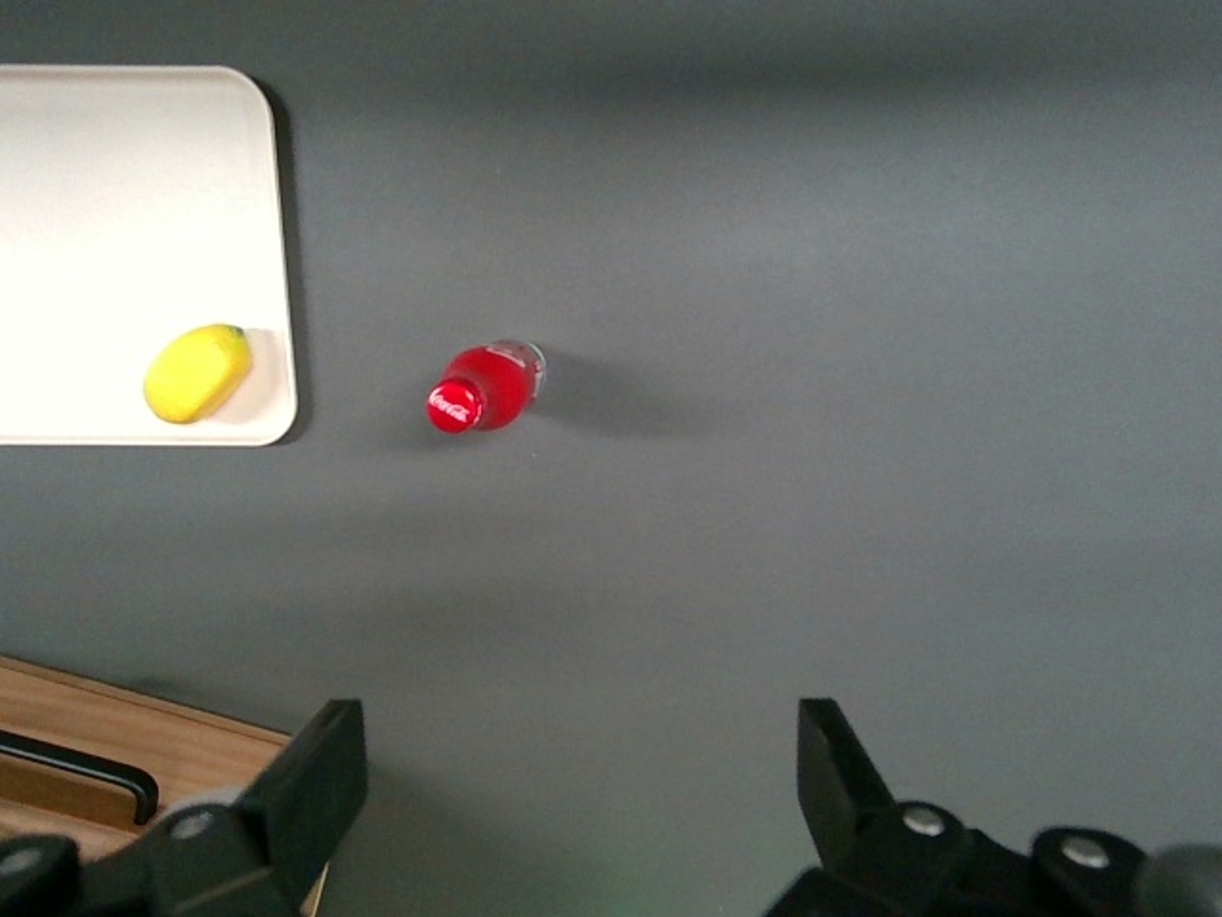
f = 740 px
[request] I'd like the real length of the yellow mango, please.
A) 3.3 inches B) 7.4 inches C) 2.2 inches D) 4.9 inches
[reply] A
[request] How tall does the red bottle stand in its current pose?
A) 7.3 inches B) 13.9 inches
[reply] A
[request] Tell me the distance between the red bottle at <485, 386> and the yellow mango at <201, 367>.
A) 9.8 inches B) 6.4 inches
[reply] A
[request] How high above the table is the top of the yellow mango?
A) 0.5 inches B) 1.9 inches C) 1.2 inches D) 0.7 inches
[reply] B
